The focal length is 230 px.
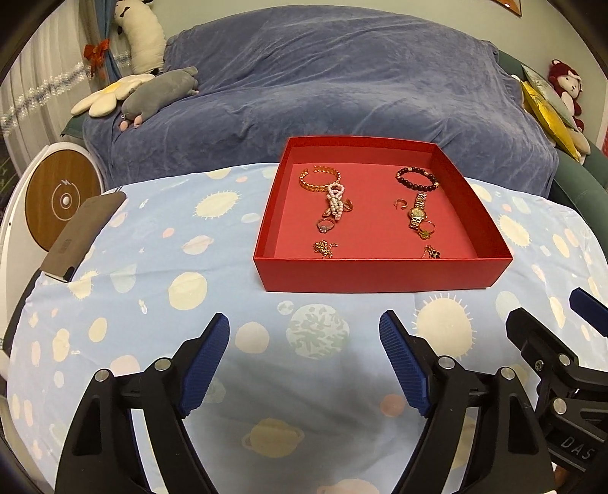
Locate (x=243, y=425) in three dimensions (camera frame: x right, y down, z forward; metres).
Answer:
(-0.047, 0.128, 0.140)

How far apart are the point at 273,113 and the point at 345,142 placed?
46.9cm

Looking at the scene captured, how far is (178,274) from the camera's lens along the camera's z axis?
0.232m

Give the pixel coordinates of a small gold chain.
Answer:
(323, 249)

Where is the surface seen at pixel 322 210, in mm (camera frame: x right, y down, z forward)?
(21, -55, 285)

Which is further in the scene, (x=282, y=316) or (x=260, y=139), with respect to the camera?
(x=260, y=139)

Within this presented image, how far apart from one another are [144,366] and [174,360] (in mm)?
157

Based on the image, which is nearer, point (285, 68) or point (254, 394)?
point (254, 394)

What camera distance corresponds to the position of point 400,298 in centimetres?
20.3

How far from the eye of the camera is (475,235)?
22.4 centimetres

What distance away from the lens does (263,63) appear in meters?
0.830

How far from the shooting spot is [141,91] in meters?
0.667

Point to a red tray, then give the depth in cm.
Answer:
[380, 272], 18.2 cm

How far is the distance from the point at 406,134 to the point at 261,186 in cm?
58.4

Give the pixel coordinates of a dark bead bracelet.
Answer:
[416,179]

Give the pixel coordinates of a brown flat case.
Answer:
(81, 236)

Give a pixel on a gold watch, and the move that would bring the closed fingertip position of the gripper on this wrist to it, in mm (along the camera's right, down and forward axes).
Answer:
[417,212], offset (138, -87, 134)

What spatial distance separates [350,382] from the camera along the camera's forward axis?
16.0 cm

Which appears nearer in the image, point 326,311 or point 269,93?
point 326,311

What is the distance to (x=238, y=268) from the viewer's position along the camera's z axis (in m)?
0.235

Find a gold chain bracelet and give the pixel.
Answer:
[319, 178]

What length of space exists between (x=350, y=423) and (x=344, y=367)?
4.7 centimetres

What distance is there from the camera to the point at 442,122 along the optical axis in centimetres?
61.2
